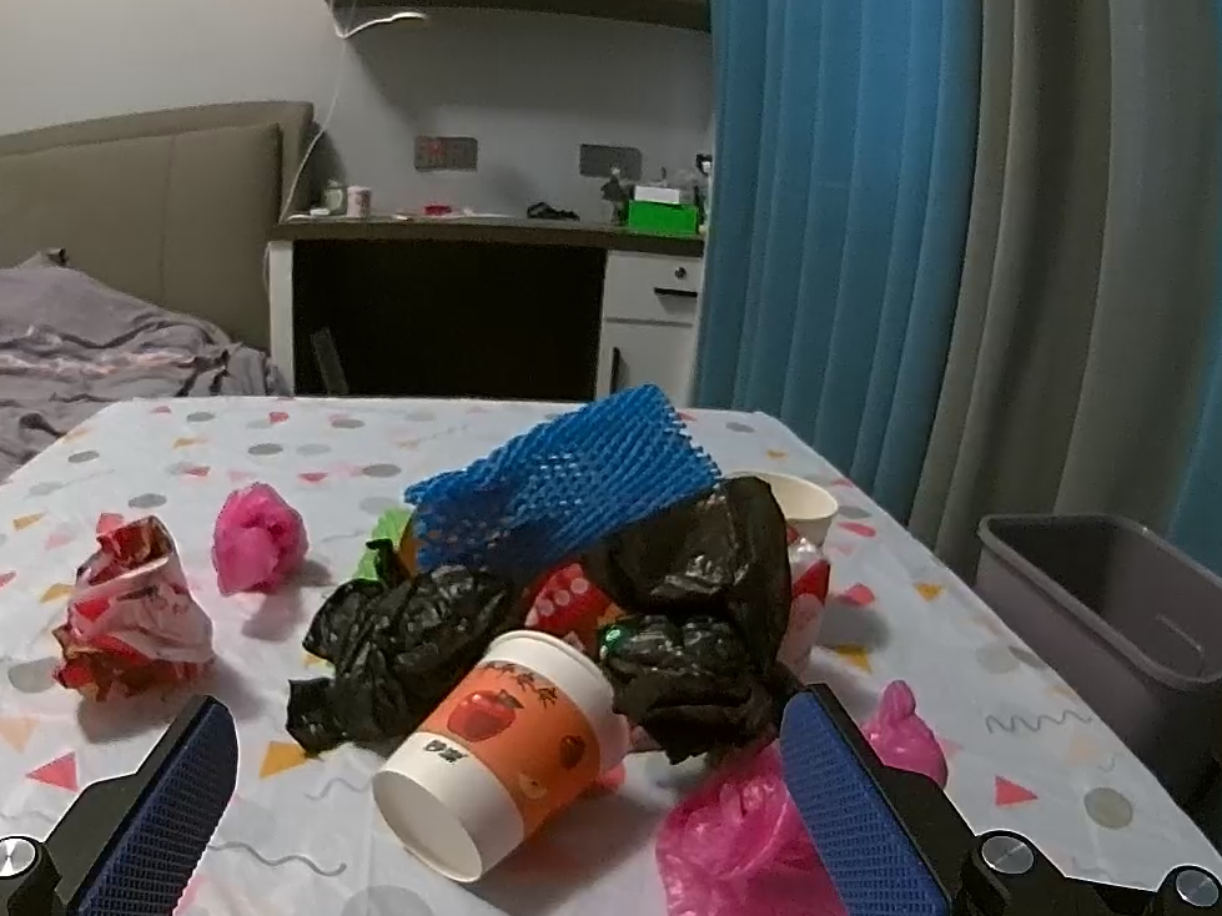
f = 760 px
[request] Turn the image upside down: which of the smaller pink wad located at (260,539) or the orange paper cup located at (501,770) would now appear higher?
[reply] the orange paper cup
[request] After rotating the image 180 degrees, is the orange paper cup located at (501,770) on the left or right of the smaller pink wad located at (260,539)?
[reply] left
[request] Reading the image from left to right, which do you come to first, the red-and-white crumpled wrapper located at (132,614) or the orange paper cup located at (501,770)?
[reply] the red-and-white crumpled wrapper
